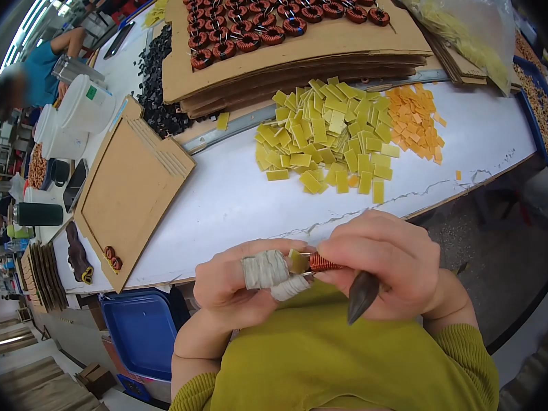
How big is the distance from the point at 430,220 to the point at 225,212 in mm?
865

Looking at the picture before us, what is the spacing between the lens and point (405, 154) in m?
0.244

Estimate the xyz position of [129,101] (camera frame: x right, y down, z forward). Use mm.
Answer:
(-276, -202, 298)

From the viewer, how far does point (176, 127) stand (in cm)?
29.1

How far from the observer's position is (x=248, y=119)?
28.0 centimetres

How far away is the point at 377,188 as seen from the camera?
0.252 m

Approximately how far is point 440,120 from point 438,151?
0.054 m

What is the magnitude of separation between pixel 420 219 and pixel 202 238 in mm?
846

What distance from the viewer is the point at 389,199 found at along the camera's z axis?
24.8cm

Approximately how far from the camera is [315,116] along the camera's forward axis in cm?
23.1

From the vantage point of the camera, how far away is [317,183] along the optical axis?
262mm

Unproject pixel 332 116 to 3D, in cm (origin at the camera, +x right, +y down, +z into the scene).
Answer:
(7.0, -10.5, 22.6)

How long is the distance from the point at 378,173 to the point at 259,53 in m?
0.208

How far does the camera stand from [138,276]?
1.072 ft

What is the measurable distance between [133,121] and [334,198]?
1.198 feet

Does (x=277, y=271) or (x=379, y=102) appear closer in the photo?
(x=277, y=271)

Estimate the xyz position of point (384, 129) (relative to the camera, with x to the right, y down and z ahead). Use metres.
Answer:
(0.152, -0.105, 0.246)

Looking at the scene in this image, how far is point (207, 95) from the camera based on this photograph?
0.779ft

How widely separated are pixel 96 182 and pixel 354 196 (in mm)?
493
